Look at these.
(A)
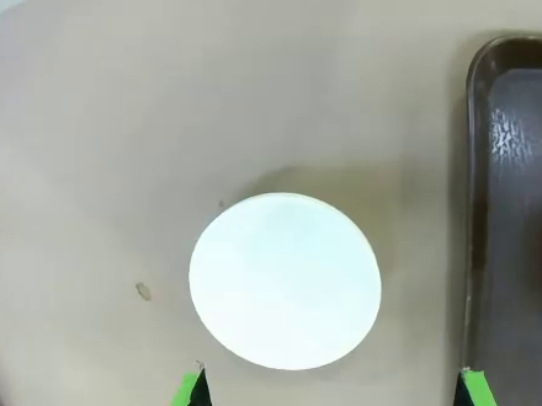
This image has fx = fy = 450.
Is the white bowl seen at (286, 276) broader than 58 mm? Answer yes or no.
yes

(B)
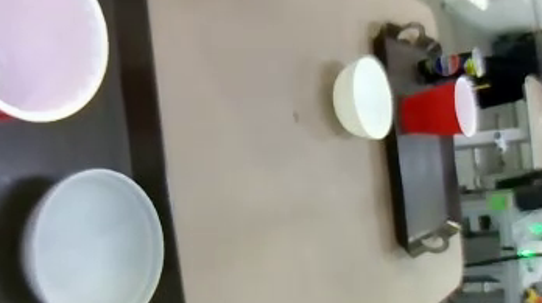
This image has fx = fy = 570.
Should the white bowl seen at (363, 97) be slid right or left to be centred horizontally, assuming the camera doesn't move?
left

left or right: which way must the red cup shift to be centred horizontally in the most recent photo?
left

